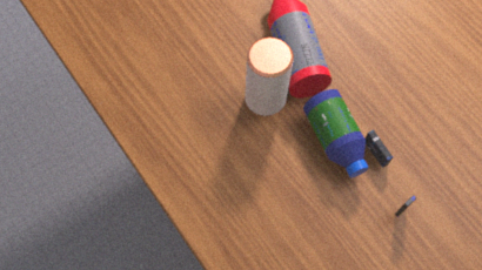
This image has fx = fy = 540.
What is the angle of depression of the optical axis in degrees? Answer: 64 degrees
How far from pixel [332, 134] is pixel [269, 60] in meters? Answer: 0.142 metres
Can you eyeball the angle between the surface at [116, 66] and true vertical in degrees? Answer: 90 degrees
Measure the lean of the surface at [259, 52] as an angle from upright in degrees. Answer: 89 degrees
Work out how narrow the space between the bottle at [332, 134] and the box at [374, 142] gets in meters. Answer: 0.011 metres
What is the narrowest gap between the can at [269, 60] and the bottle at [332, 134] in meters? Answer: 0.032 metres
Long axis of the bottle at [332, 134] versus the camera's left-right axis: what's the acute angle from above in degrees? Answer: 67 degrees
